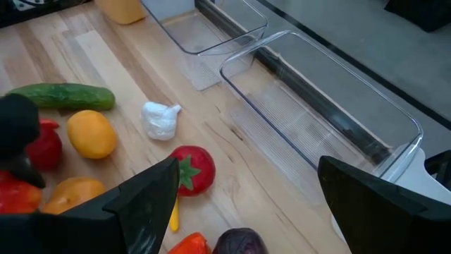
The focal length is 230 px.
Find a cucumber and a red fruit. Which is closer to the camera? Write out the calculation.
Cucumber: pixel (65, 95), depth ≈ 35.6 cm
Red fruit: pixel (196, 164), depth ≈ 27.9 cm
Depths: 27.9 < 35.6
Closer: red fruit
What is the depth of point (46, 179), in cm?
32.0
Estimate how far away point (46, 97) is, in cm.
35.3
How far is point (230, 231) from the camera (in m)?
0.26
